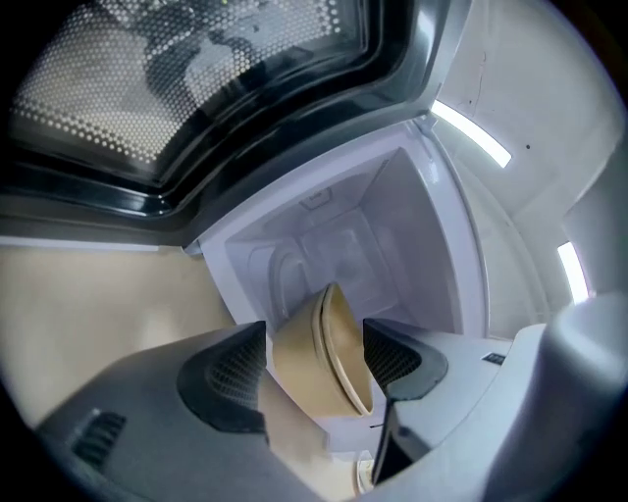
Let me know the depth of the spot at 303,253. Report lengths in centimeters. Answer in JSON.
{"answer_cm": 35}
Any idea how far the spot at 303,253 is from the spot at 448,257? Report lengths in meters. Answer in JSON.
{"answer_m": 0.29}
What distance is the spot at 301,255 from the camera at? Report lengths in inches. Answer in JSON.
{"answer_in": 13}
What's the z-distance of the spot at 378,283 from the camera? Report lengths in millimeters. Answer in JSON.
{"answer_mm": 368}
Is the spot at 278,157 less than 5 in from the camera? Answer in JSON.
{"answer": true}
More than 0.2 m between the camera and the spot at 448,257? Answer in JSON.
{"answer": false}
